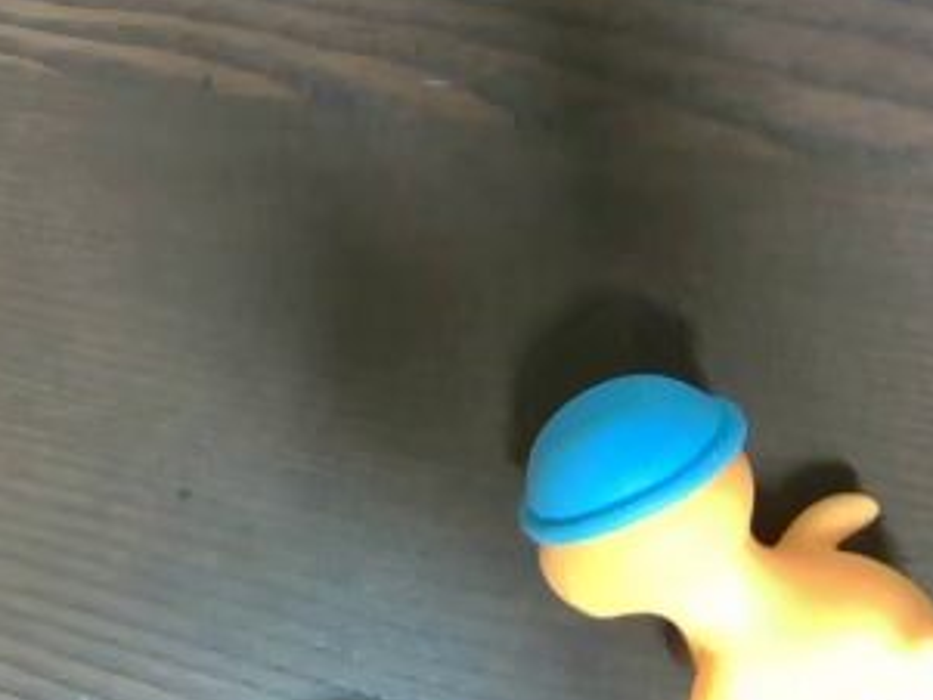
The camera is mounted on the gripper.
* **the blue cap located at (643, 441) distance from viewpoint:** 8.4 inches
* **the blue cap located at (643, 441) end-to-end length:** 1.9 inches
